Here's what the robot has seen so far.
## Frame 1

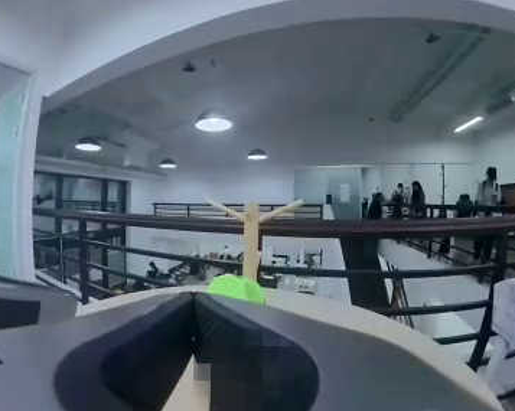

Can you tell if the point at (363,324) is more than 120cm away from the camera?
no
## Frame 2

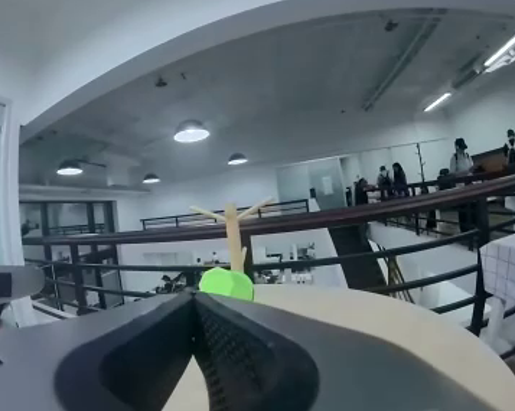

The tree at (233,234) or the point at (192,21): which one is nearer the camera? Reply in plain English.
Looks like the tree at (233,234).
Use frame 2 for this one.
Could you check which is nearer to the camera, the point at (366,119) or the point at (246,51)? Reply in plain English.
The point at (246,51) sits closer.
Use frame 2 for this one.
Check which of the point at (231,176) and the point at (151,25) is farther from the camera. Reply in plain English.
The point at (231,176) is deeper.
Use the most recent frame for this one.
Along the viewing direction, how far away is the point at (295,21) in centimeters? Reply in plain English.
The point at (295,21) sits about 110.7cm away.
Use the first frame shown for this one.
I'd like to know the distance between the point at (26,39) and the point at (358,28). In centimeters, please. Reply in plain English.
About 409.0cm apart.
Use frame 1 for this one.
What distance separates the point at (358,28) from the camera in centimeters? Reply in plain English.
I'd estimate 255.2cm.
